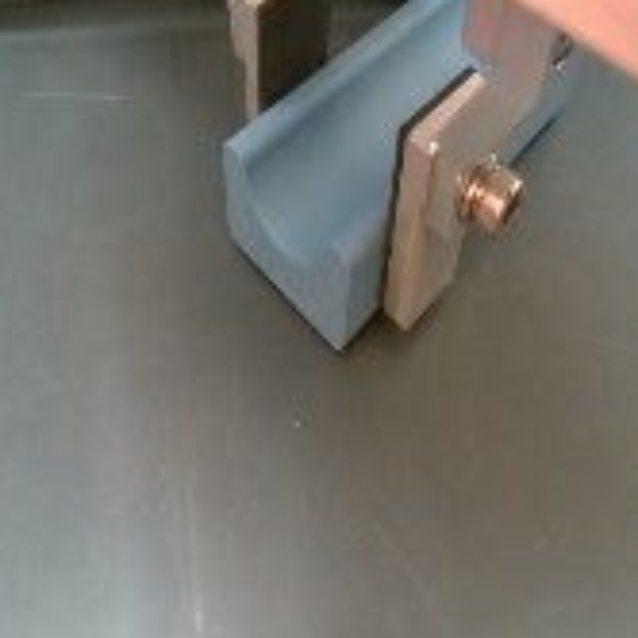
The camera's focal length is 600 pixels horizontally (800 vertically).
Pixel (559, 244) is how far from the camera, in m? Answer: Roughly 0.16 m.
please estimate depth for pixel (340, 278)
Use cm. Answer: I'd estimate 12 cm.
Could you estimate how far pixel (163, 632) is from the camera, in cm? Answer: Its depth is about 11 cm.
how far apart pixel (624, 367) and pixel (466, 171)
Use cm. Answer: It comes to 6 cm.
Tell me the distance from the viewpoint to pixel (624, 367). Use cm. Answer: Around 14 cm.
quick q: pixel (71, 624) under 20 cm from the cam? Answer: yep
